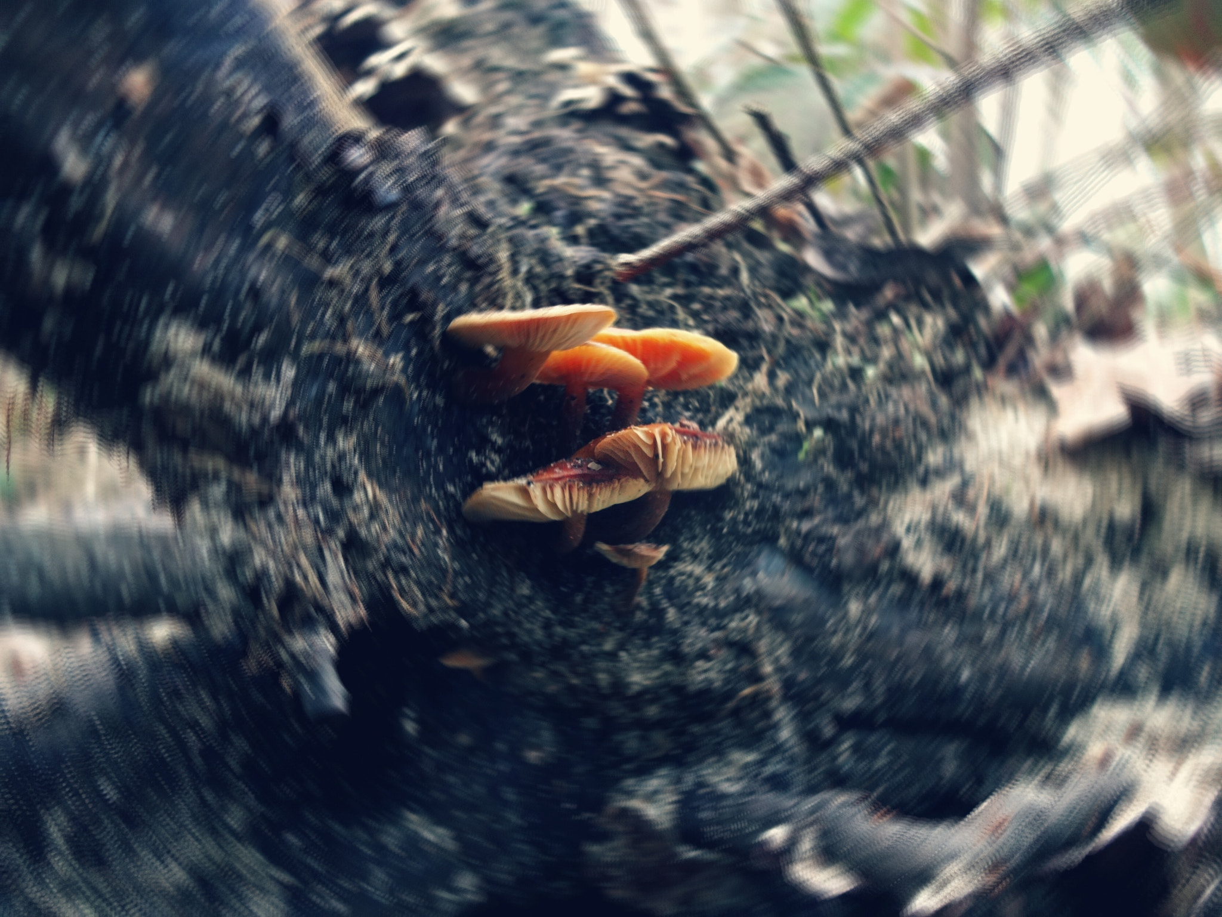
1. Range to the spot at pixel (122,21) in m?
0.12
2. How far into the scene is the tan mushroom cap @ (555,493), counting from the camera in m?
0.15
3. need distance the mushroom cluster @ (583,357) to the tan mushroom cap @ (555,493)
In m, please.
0.03
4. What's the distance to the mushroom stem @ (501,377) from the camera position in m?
0.16
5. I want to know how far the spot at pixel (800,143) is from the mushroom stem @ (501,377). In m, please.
0.08
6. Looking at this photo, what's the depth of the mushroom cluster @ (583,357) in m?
0.16
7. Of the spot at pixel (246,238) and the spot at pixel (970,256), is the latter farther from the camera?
yep
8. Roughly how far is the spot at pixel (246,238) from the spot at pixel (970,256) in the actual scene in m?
0.15
